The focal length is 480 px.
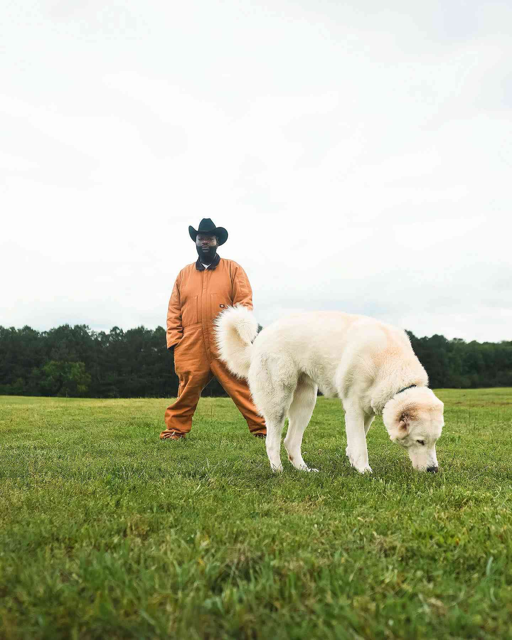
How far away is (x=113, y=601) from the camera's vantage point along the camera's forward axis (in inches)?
81.4

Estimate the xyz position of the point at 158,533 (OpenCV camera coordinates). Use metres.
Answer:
(-0.61, 1.34, 3.02)

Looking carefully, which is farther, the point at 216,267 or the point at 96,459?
the point at 216,267

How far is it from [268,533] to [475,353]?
209 ft

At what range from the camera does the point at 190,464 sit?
5734mm

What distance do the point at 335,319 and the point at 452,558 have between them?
3.31 meters

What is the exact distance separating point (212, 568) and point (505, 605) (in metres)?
1.31

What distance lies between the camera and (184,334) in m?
8.77

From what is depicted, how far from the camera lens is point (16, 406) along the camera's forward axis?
51.9ft

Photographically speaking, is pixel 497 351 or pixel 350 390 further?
pixel 497 351

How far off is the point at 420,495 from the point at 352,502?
25.0 inches

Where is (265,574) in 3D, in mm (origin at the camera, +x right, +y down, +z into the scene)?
(46, 1202, 2279)

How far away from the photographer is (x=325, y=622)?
195 centimetres

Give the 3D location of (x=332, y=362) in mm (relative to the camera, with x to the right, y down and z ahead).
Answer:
(864, 479, 5438)

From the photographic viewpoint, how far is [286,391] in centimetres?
569

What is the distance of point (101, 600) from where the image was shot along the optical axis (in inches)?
79.8

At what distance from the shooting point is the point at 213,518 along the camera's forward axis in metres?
3.32

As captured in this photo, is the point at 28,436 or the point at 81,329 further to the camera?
the point at 81,329

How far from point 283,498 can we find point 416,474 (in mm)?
1664

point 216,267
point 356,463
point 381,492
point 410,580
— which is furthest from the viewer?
point 216,267

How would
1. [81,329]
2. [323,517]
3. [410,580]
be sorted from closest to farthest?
[410,580]
[323,517]
[81,329]

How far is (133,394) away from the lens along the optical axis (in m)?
49.0

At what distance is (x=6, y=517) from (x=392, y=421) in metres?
3.49
